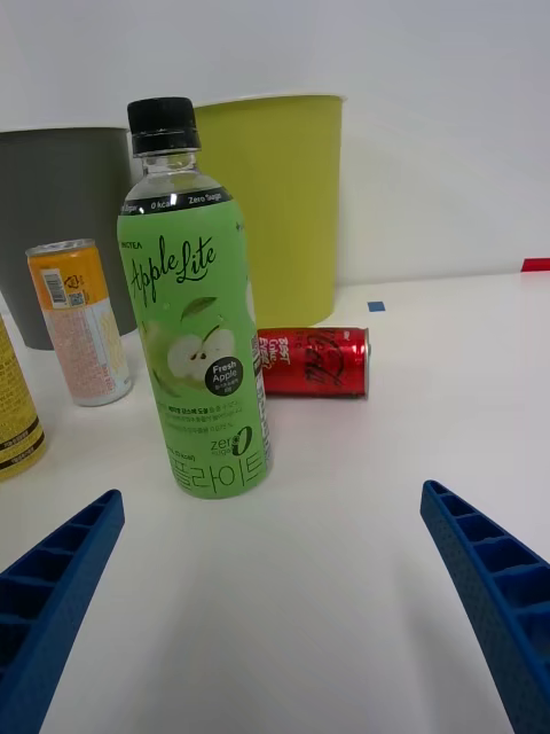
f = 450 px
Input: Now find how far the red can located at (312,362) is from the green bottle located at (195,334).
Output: 14.1cm
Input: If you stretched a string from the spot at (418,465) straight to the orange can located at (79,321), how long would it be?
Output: 27.3cm
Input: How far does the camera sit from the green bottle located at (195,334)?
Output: 21.9cm
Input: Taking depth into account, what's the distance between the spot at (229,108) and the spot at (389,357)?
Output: 26.7cm
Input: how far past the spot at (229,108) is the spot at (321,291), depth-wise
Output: 12.3cm
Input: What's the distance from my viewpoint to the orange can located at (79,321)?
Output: 35.5cm
